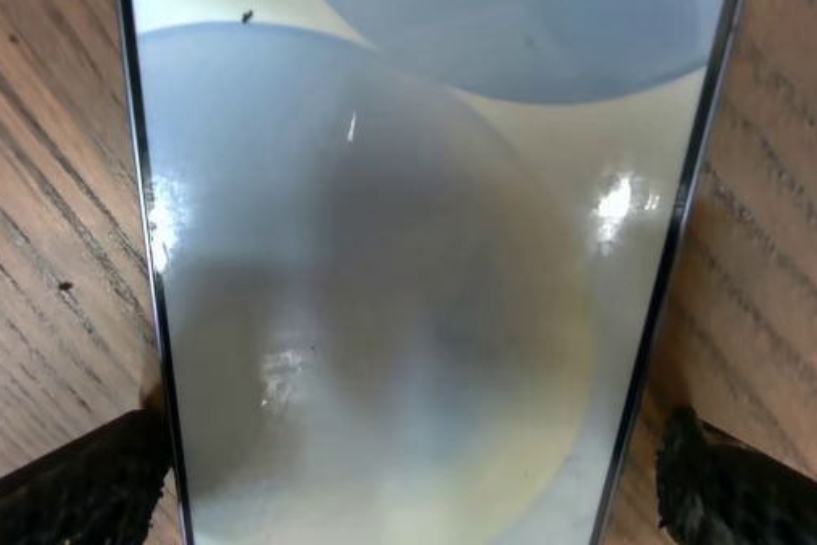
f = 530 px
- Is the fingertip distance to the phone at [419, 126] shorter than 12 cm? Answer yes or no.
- yes
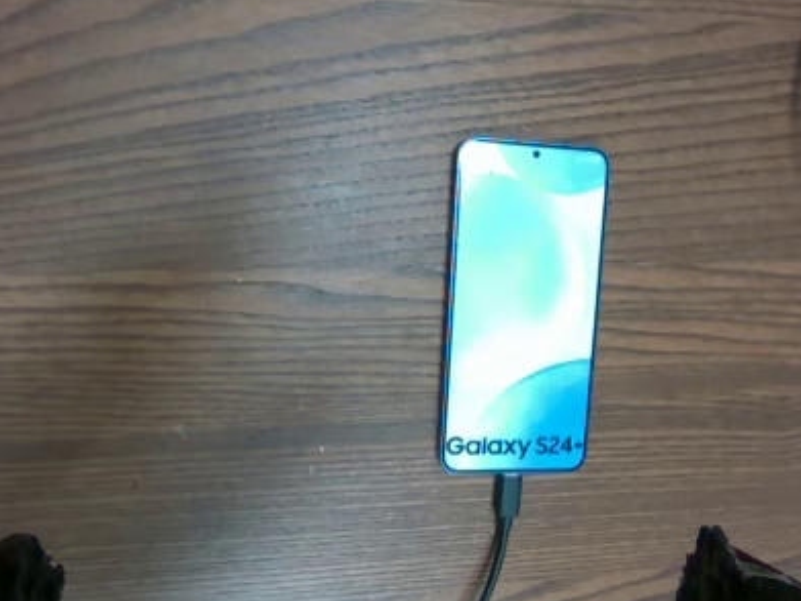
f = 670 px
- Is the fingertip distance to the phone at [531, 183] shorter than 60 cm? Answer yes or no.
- yes
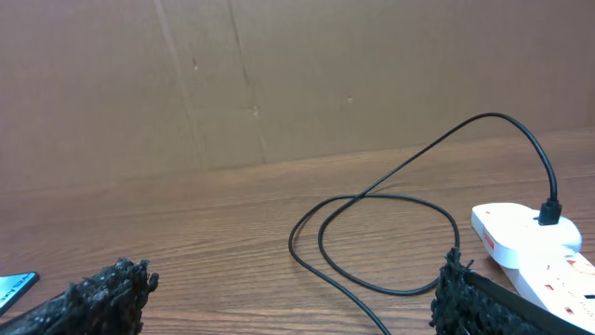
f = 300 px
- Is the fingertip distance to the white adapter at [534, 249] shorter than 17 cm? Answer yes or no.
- no
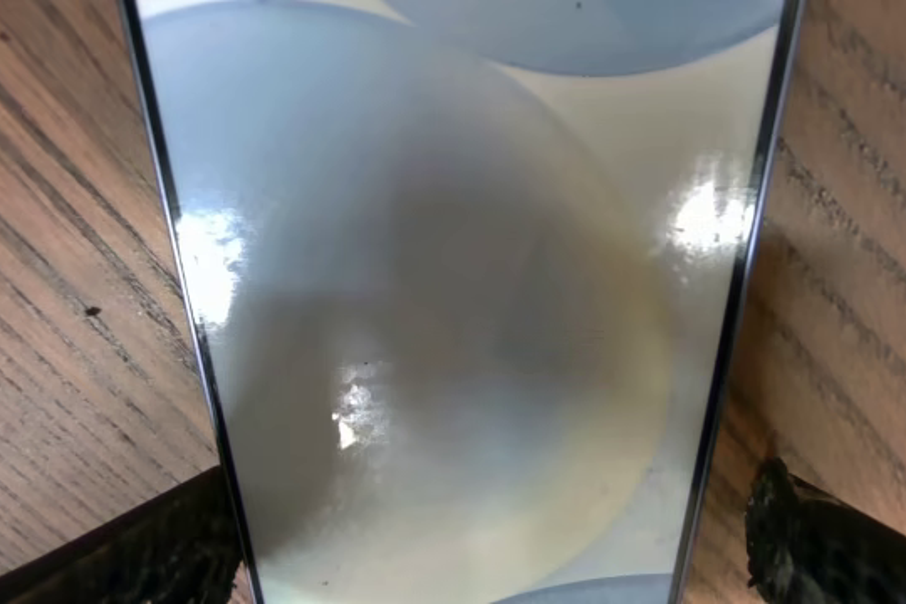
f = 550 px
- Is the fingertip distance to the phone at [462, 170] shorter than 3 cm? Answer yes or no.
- no
